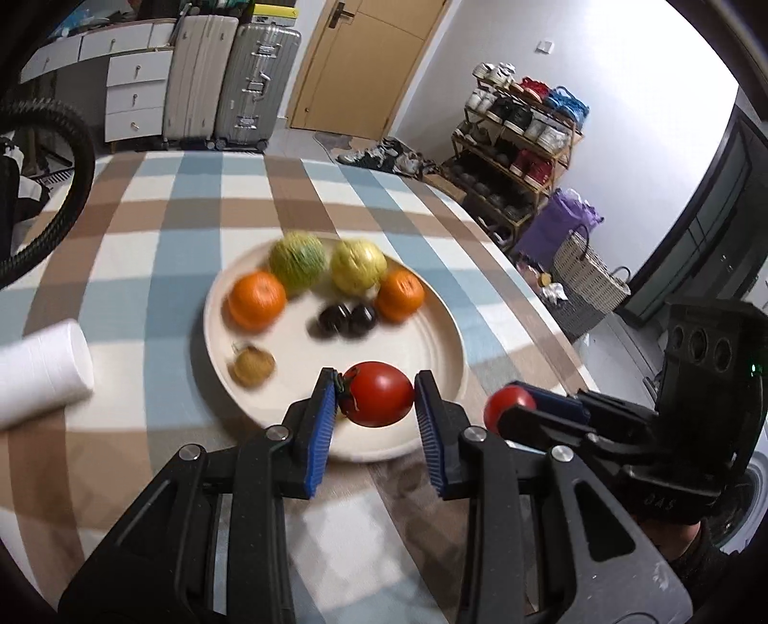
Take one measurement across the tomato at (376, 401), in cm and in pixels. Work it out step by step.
True size ≈ 2.7 cm
Edge pixels: (373, 427), (381, 362)
Size in the image = sqrt((381 - 373)^2 + (427 - 362)^2) = 65 px
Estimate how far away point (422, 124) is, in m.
2.034
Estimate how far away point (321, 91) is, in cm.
172.4
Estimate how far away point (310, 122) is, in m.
1.887
